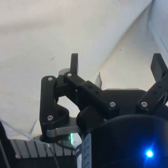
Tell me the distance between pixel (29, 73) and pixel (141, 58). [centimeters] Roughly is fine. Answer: 35
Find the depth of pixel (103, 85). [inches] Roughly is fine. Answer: 28
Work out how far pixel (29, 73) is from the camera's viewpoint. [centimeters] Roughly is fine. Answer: 67
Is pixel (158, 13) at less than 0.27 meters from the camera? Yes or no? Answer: no
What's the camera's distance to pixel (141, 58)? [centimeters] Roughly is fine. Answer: 65
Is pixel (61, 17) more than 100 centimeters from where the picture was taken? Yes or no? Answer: no
